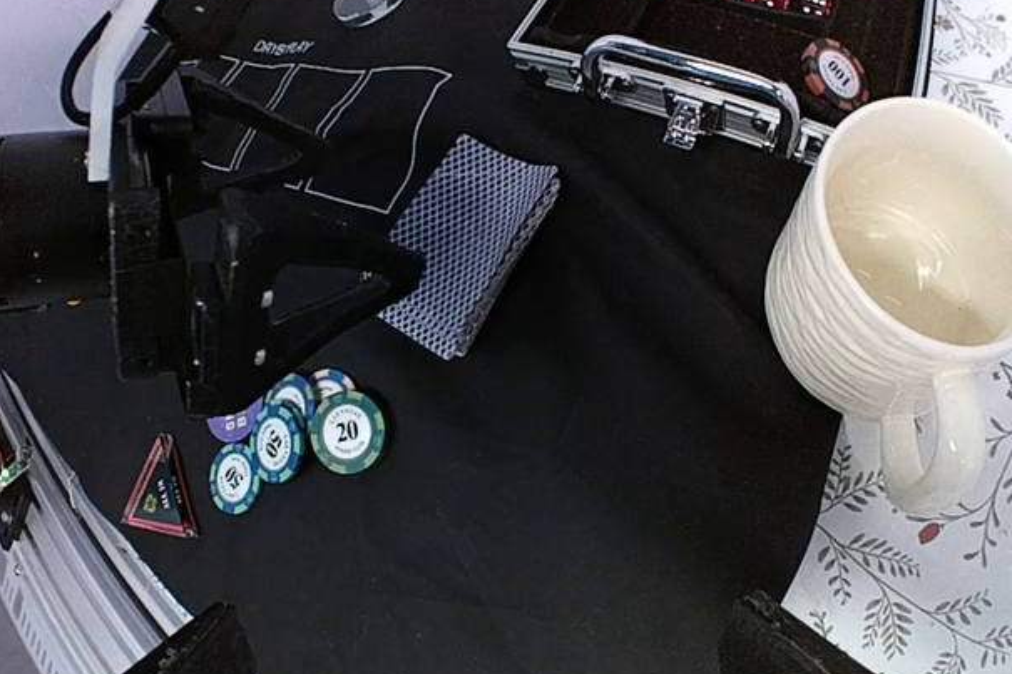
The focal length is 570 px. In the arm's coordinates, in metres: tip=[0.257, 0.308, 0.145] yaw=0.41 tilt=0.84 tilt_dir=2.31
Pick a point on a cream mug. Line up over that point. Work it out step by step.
Cream mug: at (890, 265)
Where the gripper would land: (601, 579)
Gap right in the picture ~ 0.140 m
Gap up in the picture ~ 0.112 m
Picture right, in the arm's axes = (cos(yaw), sin(yaw)) = (cos(0.41), sin(0.41)) = (0.917, 0.399)
Picture up, in the arm's axes = (-sin(yaw), cos(yaw)) = (-0.399, 0.917)
Move = gap right * picture right + gap up * picture up = 0.140 * (0.917, 0.399) + 0.112 * (-0.399, 0.917) = (0.084, 0.159) m
Target = tip + move = (0.257, 0.308) + (0.084, 0.159) = (0.341, 0.467) m
Length of the move = sqrt(0.084**2 + 0.159**2) = 0.180 m
Lined up before the move (within 0.02 m)? 0.180 >= 0.02, so no
